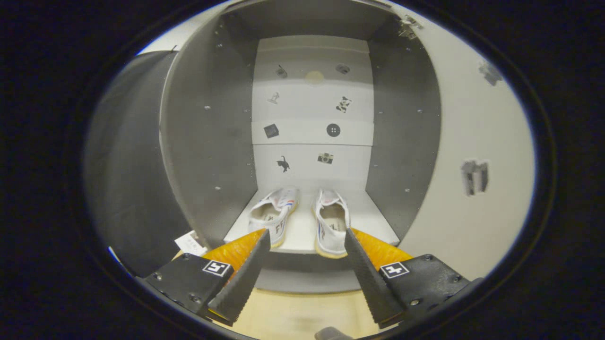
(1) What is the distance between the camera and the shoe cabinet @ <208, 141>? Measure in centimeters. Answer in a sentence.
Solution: The distance between the lens and the shoe cabinet @ <208, 141> is 20.9cm.
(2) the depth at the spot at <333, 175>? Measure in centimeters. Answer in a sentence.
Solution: Relative to the camera, the spot at <333, 175> sits at a depth of 44.4cm.
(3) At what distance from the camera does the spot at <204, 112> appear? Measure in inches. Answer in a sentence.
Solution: The spot at <204, 112> lies at roughly 7.3in from the camera.
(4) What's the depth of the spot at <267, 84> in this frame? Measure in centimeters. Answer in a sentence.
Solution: In camera coordinates, the spot at <267, 84> has a depth of 35.2cm.
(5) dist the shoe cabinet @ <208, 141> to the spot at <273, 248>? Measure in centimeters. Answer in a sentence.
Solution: The estimated distance from the spot at <273, 248> to the shoe cabinet @ <208, 141> is 23.5cm.
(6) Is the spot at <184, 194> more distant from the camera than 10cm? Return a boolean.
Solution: true
